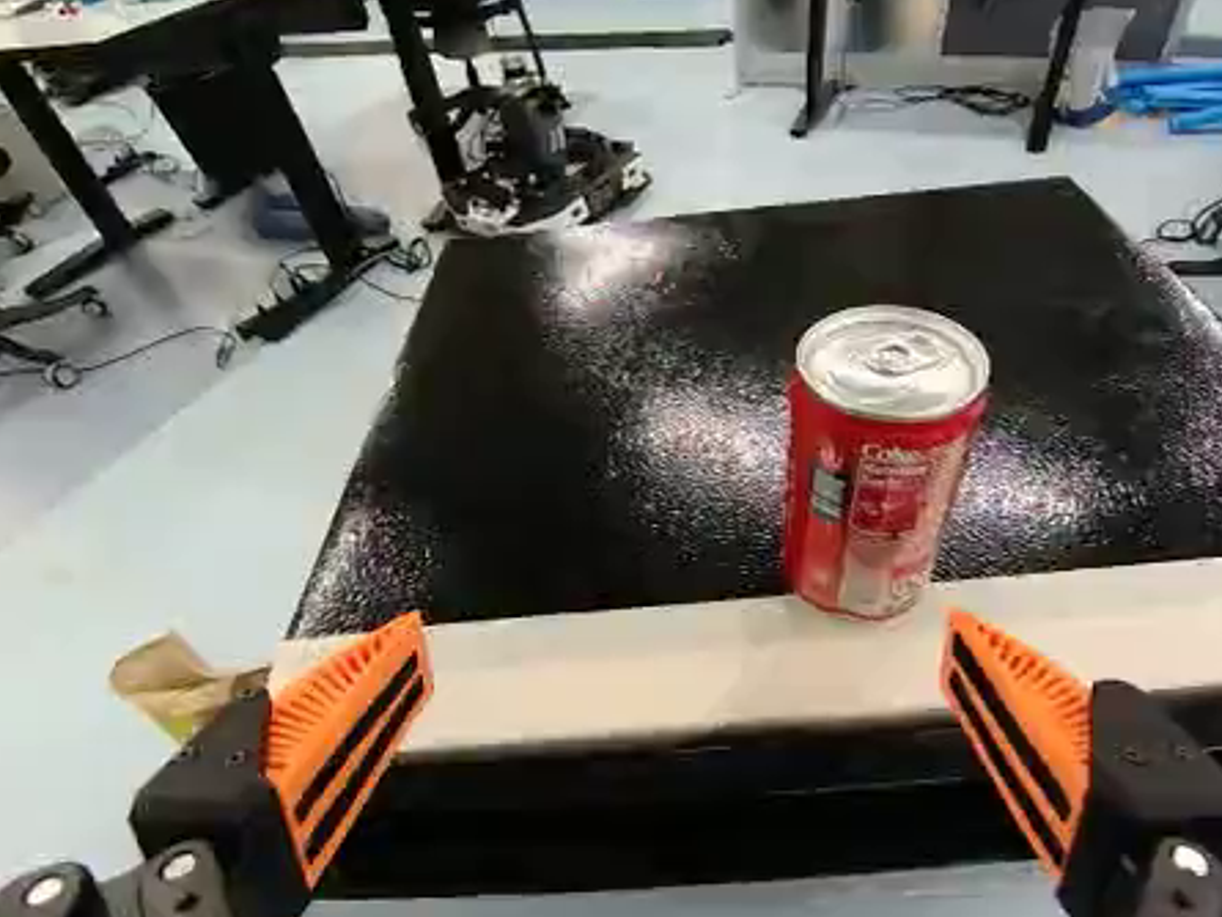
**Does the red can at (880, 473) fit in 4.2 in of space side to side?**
yes

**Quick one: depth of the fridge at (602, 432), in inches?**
Depth: 13.3 in.

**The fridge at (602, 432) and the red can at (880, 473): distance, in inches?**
Roughly 7.0 in in a straight line.

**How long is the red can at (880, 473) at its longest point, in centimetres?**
Looks like 11.0 cm.

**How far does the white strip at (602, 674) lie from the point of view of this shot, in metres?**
0.244 m from the camera.

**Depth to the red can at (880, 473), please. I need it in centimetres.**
19.2 cm or so.

